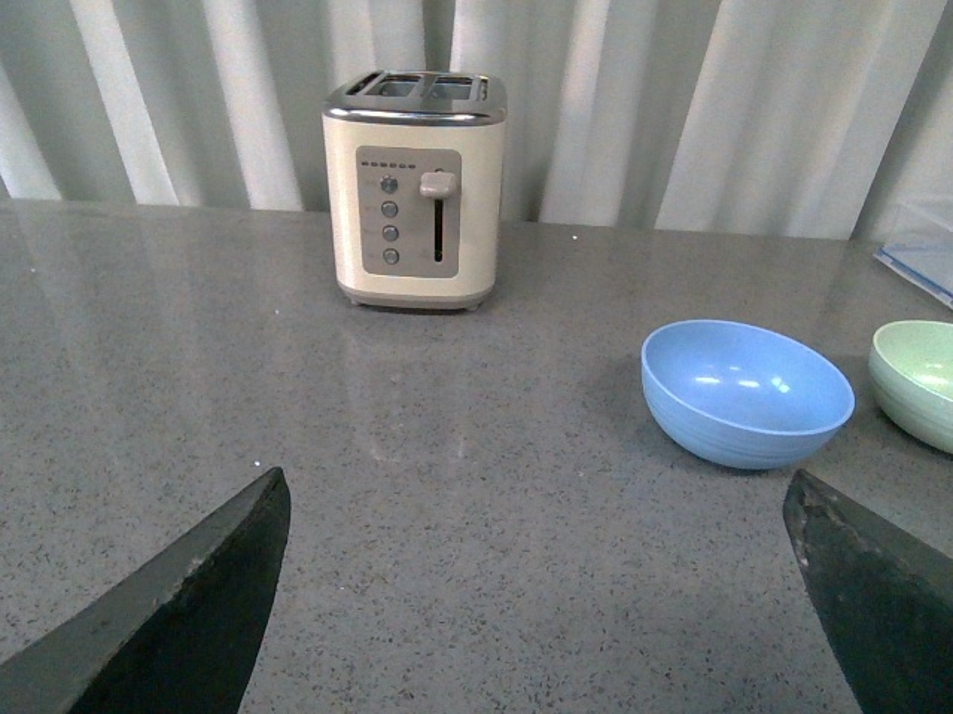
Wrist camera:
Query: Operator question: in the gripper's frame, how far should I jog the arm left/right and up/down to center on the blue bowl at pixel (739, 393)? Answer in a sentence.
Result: To line the gripper up with the blue bowl at pixel (739, 393) in its own frame, it should move 7.4 inches right and 6.6 inches down.
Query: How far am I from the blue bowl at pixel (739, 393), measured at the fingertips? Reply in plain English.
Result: Straight-line range from the fingertips to the blue bowl at pixel (739, 393): 15.2 inches.
